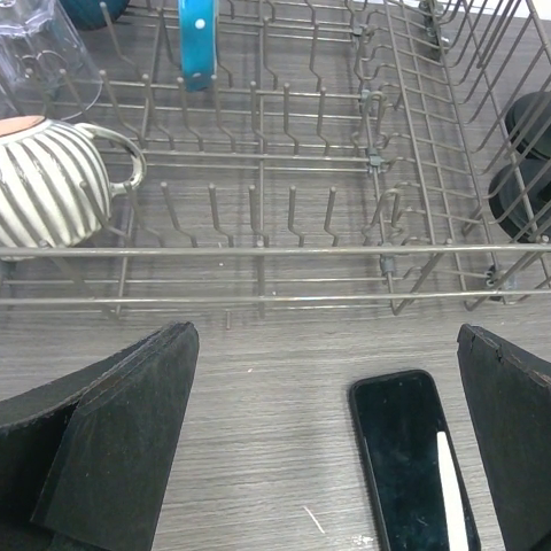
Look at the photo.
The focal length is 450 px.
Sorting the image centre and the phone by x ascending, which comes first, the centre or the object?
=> The centre
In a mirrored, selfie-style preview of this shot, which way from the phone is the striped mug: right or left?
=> Right
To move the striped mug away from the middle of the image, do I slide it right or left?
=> Left
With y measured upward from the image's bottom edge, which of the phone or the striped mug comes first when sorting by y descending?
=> The striped mug
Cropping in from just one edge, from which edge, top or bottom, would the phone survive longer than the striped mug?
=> Top
